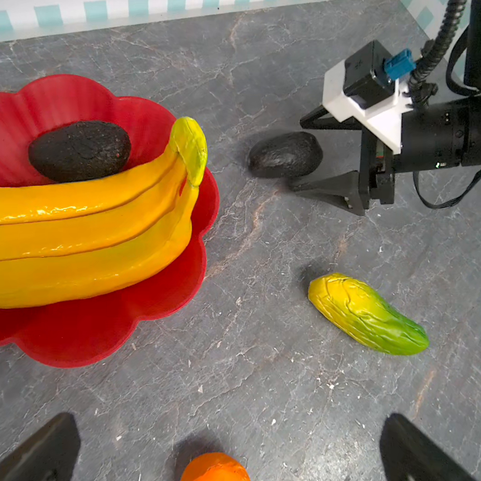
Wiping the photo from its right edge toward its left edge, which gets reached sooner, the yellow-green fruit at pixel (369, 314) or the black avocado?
the yellow-green fruit
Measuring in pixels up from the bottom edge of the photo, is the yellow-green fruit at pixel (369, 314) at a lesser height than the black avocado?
yes
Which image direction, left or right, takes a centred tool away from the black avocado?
right
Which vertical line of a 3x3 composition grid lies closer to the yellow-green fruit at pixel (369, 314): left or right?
right
